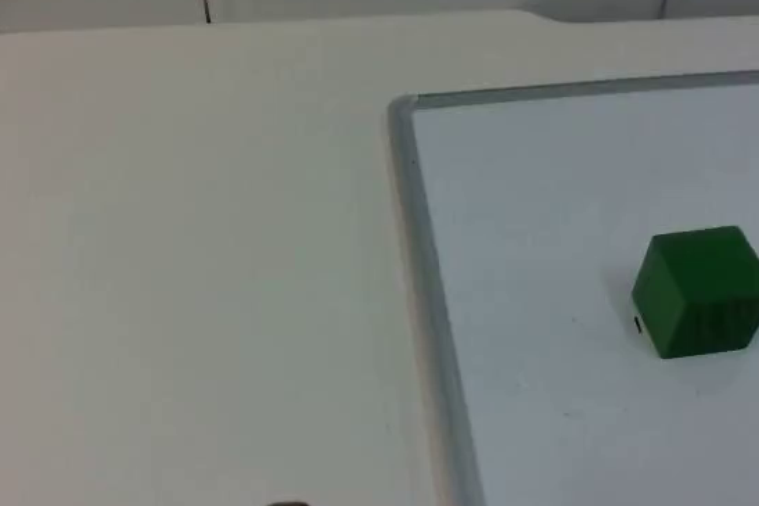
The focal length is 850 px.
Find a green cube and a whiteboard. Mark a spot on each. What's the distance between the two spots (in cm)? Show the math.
Green cube: pixel (702, 291), depth ≈ 43.8 cm
Whiteboard: pixel (612, 473), depth ≈ 43.3 cm
Gap in the image plane ≈ 10.3 cm
Depth gap = 43.8 - 43.3 = 0.5 cm
Distance = sqrt(gap in the image plane^2 + depth gap^2) = sqrt(10.3^2 + 0.5^2) = 10.3 cm
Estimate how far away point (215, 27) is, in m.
0.729
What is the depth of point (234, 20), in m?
0.733
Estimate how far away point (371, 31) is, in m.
0.717
